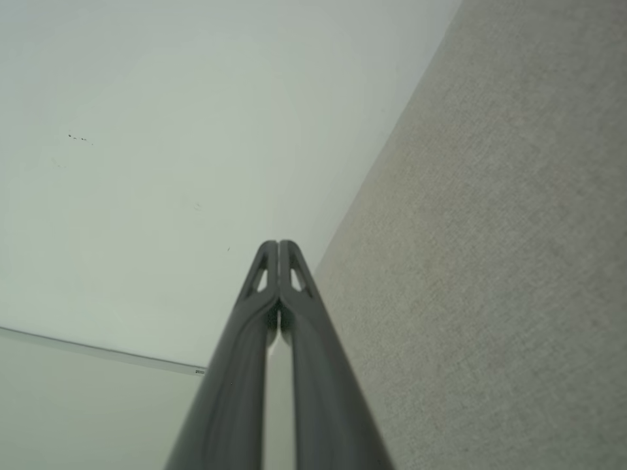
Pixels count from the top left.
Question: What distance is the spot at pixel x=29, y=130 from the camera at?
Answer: Around 20.2 inches.

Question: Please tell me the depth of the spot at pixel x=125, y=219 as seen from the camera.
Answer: Its depth is about 25.4 inches.

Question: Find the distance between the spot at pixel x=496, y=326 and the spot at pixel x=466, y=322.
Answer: 0.9 inches

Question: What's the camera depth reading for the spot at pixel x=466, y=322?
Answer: Estimated at 8.2 inches.

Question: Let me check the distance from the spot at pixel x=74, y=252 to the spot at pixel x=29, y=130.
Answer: Around 11.2 inches.

